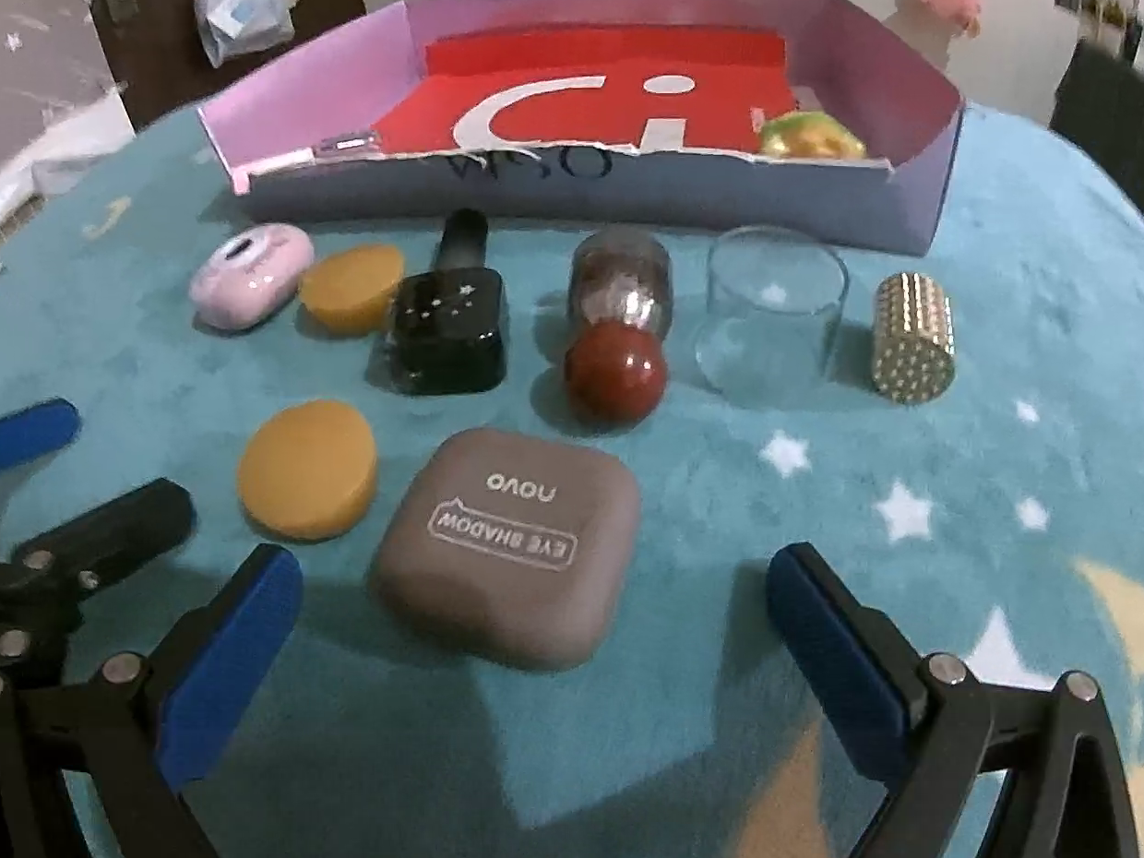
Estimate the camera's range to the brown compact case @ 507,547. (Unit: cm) 10.5 cm.
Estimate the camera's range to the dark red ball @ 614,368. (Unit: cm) 13.2 cm.
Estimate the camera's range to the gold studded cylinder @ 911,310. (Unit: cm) 12.8 cm.
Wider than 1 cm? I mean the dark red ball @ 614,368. Yes.
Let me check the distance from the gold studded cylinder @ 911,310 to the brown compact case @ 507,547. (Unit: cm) 12.2 cm.
